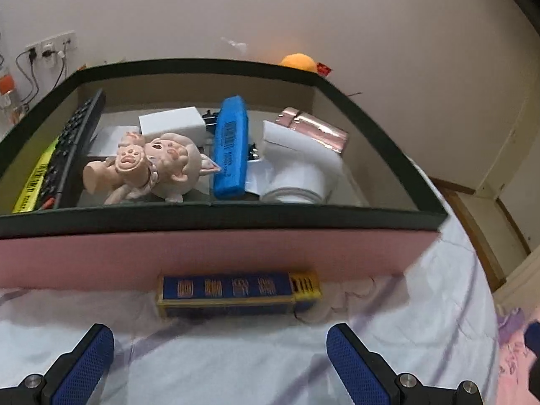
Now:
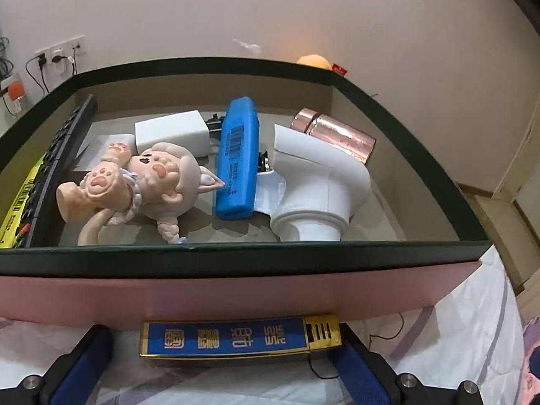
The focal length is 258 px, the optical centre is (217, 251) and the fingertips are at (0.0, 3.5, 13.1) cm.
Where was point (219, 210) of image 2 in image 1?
[216, 190]
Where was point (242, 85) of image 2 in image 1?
[234, 84]
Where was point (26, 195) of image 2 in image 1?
[40, 177]
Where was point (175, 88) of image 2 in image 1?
[173, 86]
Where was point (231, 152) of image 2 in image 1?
[225, 143]
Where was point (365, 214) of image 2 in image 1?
[339, 196]
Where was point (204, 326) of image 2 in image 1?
[209, 278]
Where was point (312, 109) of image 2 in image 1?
[295, 107]
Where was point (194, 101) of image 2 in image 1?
[190, 99]
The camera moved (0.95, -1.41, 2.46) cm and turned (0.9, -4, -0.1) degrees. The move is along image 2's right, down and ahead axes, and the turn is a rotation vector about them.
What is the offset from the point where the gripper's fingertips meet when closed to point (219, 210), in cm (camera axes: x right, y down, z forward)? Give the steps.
Same point in image 1: (216, 190)
Lens distortion: small
Without the rotation = (216, 190) rotated by (-0.9, 4, 0.1) degrees = (234, 194)
Parallax in y = 194 − 210 = -16 px
Pixels from centre = 194 − 251 = -57 px
Depth = (focal length × move down − pixels from centre × move ahead) ÷ parallax = (258 × (-1.41) − (-57) × 2.46) ÷ (-16) = (-363.78 − (-140.22)) ÷ (-16) = -223.56 ÷ (-16) = 14.0 cm
Right of the camera = (x − centre x) × depth ÷ focal length = (219 − 217) × 14.0 ÷ 258 = 0.1 cm
Down from the camera = (y − centre y) × depth ÷ focal length = (210 − 251) × 14.0 ÷ 258 = -2.2 cm
Offset = (right, down, depth) − fingertips = (0.1, -2.2, 14.0) − (0.0, 3.5, 13.1) = (0.1, -5.7, 0.9) cm
Between the fingers? no
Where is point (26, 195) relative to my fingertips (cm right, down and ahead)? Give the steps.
Same point in image 1: (40, 177)
Lens distortion: too large to triangulate
Depth by eye ≈ 13.7 cm
Right of the camera ≈ -13.0 cm
Down from the camera ≈ -3.8 cm
Offset = (right, down, depth) − fingertips = (-13.0, -3.8, 13.7) − (0.0, 3.5, 13.1) = (-13.0, -7.3, 0.6) cm
Between the fingers? no
